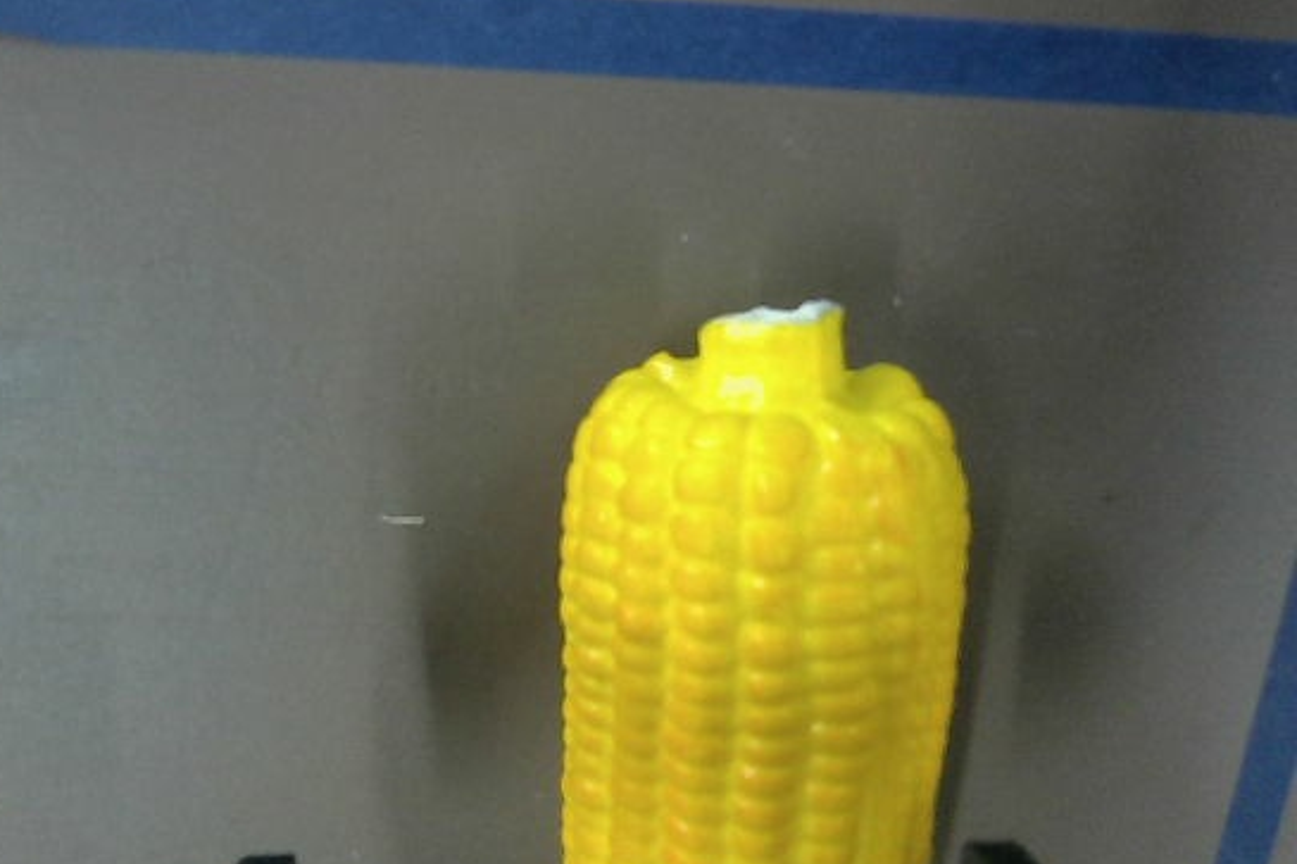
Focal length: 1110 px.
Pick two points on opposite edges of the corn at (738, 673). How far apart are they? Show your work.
True size ~ 4.9 cm
Edge pixels: (565, 673), (953, 673)
Apparent size = 953 - 565 = 388 px
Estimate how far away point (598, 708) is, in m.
0.142
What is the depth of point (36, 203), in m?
0.149
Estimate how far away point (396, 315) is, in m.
0.157
